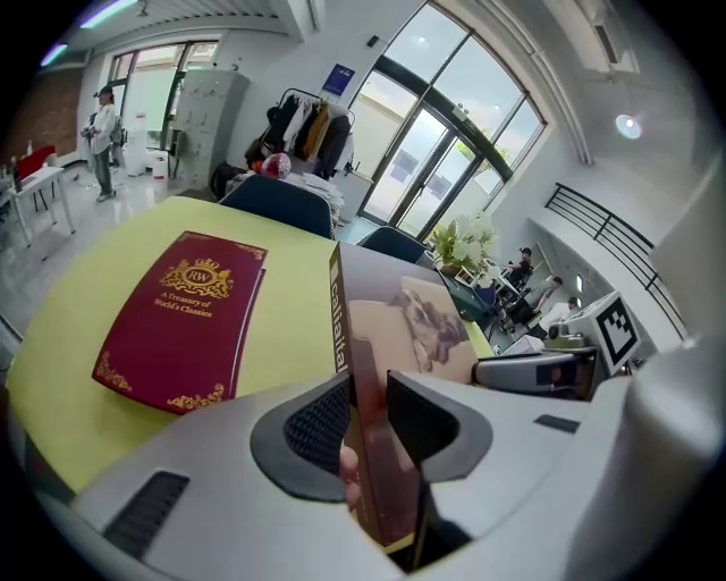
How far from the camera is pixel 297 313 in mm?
291

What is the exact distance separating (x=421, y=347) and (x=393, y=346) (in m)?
0.03

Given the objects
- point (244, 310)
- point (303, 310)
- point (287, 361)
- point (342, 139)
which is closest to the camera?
point (244, 310)

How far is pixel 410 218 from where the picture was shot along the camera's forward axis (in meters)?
3.40

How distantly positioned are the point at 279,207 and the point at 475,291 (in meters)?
1.41

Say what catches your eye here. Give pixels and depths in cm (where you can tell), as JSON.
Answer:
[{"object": "brown book", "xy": [414, 323], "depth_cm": 14.2}, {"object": "red book", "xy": [183, 319]}]

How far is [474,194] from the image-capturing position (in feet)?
10.12

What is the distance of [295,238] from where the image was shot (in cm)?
44.4

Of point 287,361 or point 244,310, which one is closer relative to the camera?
point 244,310

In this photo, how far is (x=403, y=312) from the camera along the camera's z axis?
5.58 inches

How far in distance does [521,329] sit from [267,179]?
20.220 ft

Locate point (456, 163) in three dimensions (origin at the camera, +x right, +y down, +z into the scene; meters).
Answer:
(1.751, -2.411, 2.672)

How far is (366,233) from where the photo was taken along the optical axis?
287.6 cm

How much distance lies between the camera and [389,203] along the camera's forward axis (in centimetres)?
317.0

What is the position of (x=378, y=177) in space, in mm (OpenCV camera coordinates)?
(216, -1981, 2758)

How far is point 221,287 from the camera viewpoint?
0.638 feet

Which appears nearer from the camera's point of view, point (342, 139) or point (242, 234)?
point (242, 234)

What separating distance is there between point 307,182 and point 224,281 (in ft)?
6.26
